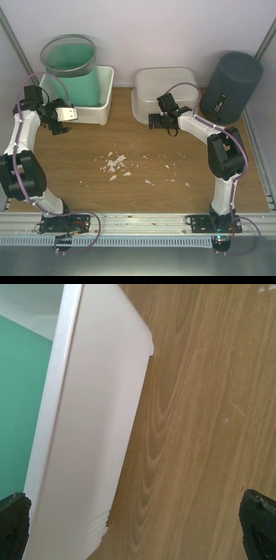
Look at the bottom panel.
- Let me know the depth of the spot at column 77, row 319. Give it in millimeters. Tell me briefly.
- The camera is separated from the spot at column 77, row 319 by 132 mm.
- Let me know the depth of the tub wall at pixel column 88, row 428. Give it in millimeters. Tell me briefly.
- The camera is separated from the tub wall at pixel column 88, row 428 by 175 mm.
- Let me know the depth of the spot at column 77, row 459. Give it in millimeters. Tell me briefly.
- The camera is separated from the spot at column 77, row 459 by 171 mm.
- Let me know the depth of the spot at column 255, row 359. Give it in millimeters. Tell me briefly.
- The camera is separated from the spot at column 255, row 359 by 233 mm.
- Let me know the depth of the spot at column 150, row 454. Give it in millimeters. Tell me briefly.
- The camera is separated from the spot at column 150, row 454 by 284 mm.
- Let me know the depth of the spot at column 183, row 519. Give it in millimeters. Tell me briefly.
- The camera is separated from the spot at column 183, row 519 by 263 mm.
